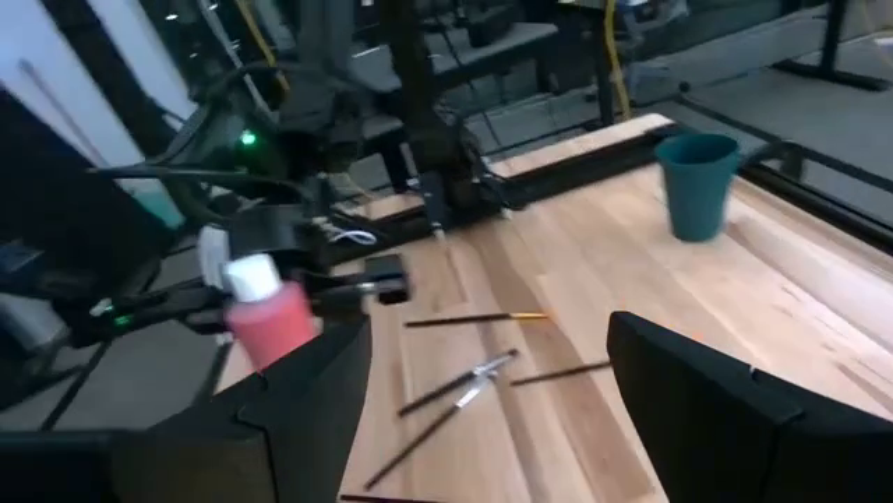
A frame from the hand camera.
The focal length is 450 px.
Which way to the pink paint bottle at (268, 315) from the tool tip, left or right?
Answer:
Left, I think.
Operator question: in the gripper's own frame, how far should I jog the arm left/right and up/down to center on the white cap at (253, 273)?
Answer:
It's 142 millimeters to the left and 60 millimeters down in the gripper's frame.
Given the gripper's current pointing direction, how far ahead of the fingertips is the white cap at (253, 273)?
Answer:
Estimated 172 millimeters.
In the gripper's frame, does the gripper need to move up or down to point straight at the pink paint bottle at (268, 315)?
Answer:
It's down.
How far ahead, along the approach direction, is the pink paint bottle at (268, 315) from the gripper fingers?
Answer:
Still 164 millimeters.
